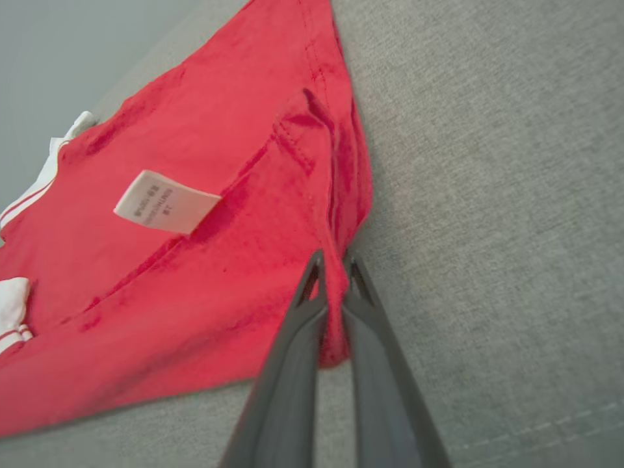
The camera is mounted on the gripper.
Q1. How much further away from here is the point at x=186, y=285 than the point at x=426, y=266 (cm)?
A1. 5.7

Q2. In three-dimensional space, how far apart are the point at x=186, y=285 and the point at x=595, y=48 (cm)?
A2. 19.6

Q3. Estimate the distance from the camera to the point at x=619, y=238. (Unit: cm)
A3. 8.4

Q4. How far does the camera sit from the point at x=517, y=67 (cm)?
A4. 11.4

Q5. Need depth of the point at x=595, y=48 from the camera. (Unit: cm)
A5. 10.2

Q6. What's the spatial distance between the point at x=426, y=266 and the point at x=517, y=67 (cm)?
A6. 8.2

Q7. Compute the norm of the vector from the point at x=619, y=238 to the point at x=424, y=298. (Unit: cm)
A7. 5.7

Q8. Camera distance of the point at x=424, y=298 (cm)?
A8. 10.7

